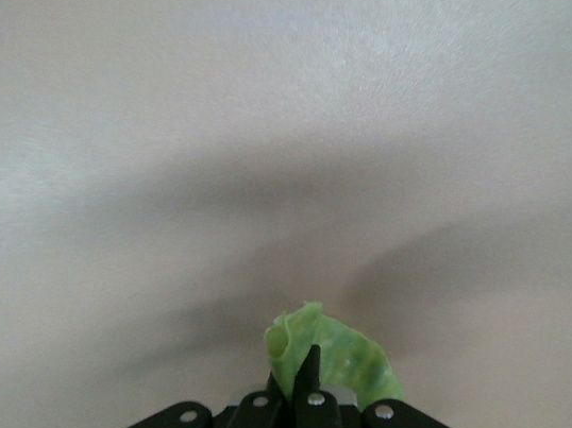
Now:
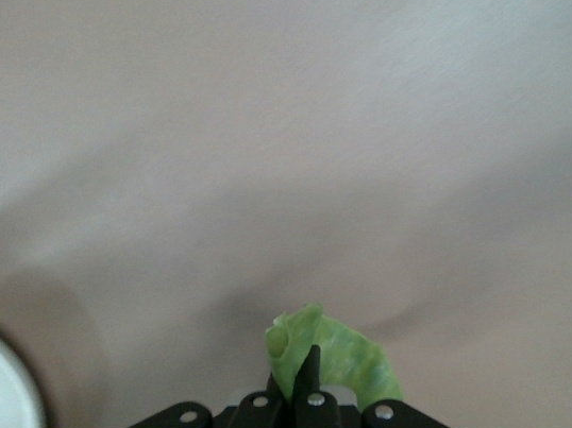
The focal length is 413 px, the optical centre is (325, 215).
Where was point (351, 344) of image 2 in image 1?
moved
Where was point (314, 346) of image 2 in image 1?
on the gripper
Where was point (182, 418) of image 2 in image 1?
on the gripper
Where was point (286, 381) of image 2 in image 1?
on the gripper
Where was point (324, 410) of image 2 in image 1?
on the gripper
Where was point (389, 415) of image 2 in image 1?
on the gripper
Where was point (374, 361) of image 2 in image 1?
moved
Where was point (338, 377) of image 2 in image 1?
moved
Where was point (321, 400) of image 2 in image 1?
on the gripper
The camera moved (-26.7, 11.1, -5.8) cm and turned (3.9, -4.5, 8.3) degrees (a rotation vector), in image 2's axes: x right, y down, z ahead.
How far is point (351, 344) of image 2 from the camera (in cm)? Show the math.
Same point in image 1: it moved, so can't triangulate
Estimated depth ≈ 16.0 cm
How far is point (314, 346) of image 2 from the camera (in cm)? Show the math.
Same point in image 1: it moves with the camera, so can't triangulate
Estimated depth ≈ 15.5 cm
